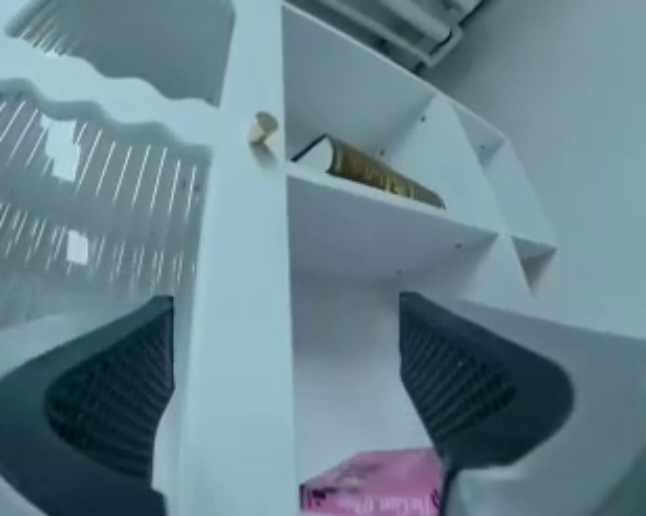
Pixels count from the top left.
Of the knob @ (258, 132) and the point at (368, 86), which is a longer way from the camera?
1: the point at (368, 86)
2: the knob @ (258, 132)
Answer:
1
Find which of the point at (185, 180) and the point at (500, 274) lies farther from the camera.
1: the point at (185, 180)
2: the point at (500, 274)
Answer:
2
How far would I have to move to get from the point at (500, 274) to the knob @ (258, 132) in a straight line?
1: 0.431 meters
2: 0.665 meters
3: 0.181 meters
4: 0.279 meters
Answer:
1
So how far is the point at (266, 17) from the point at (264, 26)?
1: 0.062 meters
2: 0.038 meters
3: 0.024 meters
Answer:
3
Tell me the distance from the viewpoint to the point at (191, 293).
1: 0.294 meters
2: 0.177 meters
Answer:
2
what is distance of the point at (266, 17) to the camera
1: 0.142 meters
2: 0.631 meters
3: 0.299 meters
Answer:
3
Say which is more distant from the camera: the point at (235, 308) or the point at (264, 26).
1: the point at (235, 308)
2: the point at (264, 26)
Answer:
2
